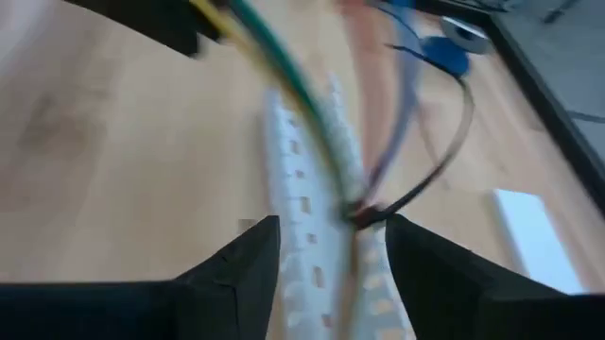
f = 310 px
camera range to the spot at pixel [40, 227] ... 16.7 centimeters
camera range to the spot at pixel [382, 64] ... 34.0 centimeters
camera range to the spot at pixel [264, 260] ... 7.7 centimeters
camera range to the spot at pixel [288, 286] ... 18.7 centimeters
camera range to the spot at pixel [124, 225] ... 17.9 centimeters
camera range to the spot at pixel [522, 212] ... 26.6 centimeters
